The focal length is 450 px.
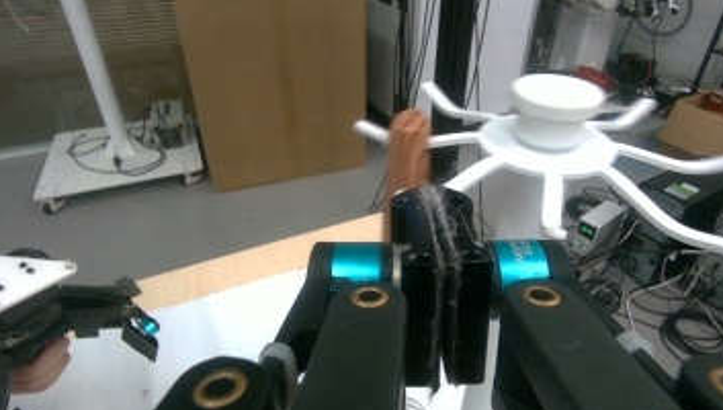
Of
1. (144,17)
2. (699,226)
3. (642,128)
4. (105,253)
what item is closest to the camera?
(699,226)

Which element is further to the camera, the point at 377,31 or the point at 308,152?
the point at 377,31

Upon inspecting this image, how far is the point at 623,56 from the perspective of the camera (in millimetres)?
2866

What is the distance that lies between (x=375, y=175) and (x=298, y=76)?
0.578 metres

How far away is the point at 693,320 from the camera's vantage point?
1.382 m

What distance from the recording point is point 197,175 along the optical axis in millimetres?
2076

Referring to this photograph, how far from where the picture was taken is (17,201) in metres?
1.982

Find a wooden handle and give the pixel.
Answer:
[408,152]

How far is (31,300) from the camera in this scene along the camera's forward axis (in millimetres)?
365

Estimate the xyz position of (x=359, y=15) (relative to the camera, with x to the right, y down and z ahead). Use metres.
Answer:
(-0.007, -0.787, 1.853)

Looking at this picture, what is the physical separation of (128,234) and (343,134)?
1005mm

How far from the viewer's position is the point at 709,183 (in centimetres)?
141.3

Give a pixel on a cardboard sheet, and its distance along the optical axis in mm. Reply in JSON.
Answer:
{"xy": [269, 72], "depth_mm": 1841}

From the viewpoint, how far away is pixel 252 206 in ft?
6.372

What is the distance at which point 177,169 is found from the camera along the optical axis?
6.658ft

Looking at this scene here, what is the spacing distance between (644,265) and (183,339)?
60.07 inches

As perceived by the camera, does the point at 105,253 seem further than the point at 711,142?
No

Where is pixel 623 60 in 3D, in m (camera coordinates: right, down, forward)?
(1.727, -0.952, 2.848)

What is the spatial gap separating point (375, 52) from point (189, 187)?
1.166 m
